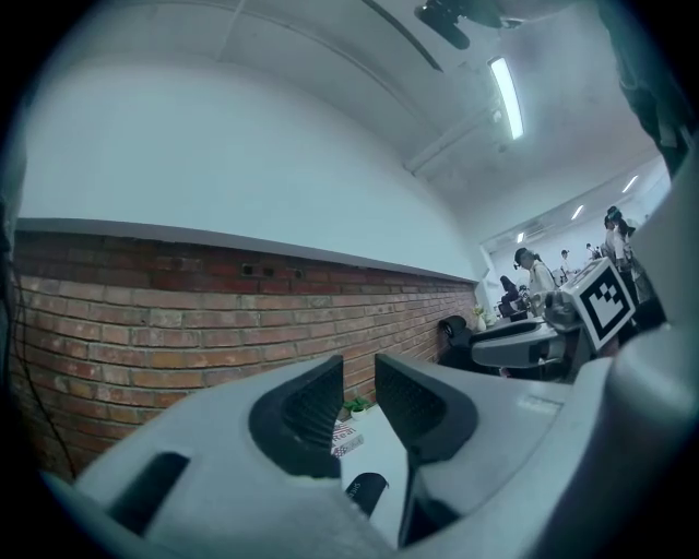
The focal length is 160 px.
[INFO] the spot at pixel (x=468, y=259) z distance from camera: 2.309 meters
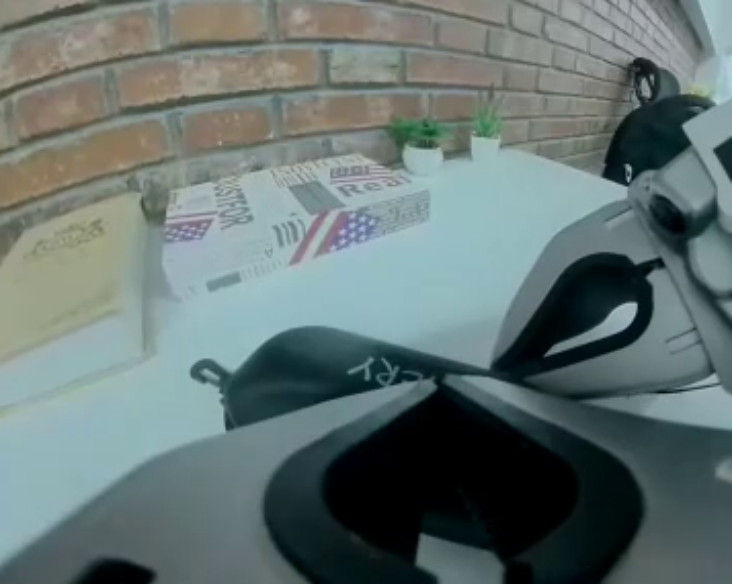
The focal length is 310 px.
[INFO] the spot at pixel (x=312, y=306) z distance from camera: 0.237 meters
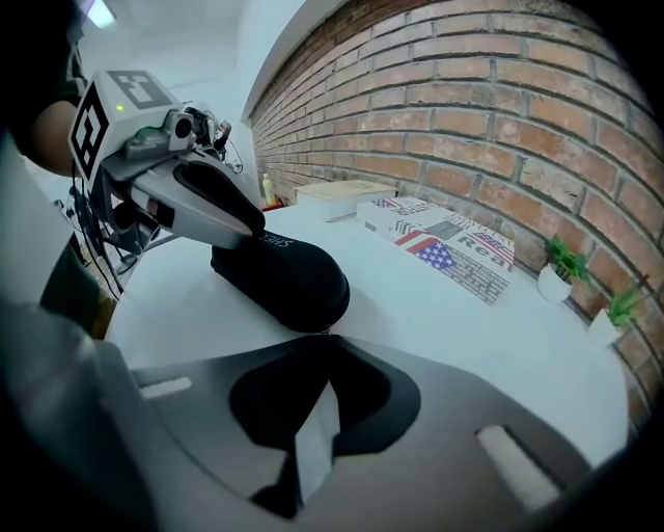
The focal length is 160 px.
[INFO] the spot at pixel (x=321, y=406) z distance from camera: 0.096 meters
